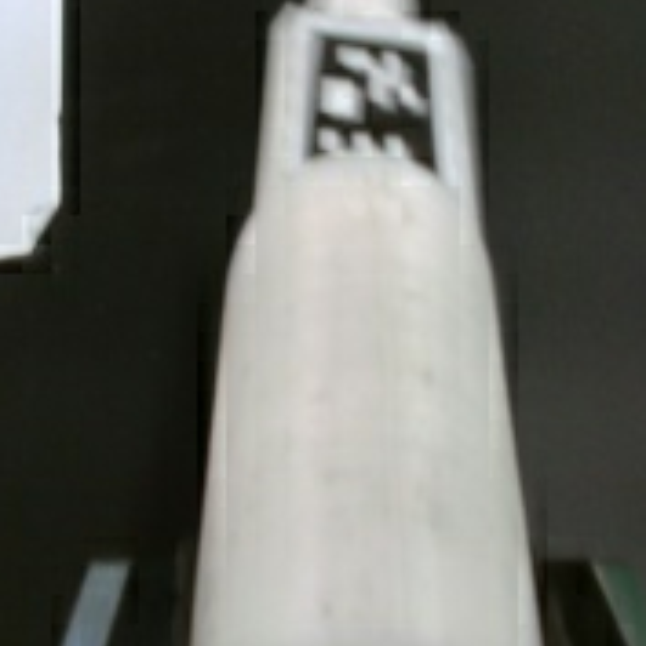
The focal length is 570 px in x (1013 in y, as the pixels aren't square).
[request] Measure the spot at pixel (326,450) to the spot at pixel (498,202), straight line. Measure in inches. Round it. Number only.
[reply] 3
[request] For this image, is the camera closer to the leg seen at (352,406) or not, when compared with the spot at pixel (563,374)? True or false?
[reply] true
[request] i need the depth for the spot at pixel (56,82)
Measure in inches. Round it. Number only.
[reply] 5
